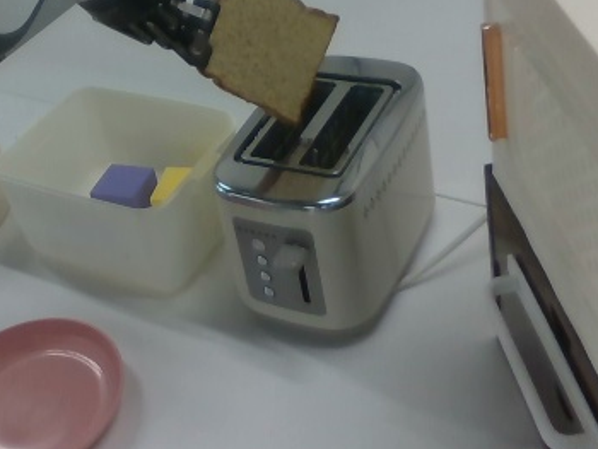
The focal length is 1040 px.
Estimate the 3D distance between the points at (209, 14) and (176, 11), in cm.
2.7
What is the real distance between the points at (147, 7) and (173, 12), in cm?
2.7
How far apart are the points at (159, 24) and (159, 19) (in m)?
0.004
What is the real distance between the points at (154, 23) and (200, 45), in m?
0.051
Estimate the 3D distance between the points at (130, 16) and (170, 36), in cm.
6.4
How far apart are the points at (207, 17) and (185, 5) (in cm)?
2.1
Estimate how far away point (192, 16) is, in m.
0.850
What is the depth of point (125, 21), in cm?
83.0
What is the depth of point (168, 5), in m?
0.838
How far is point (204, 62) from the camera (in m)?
0.943
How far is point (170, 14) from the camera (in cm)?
84.6
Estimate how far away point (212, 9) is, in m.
0.848
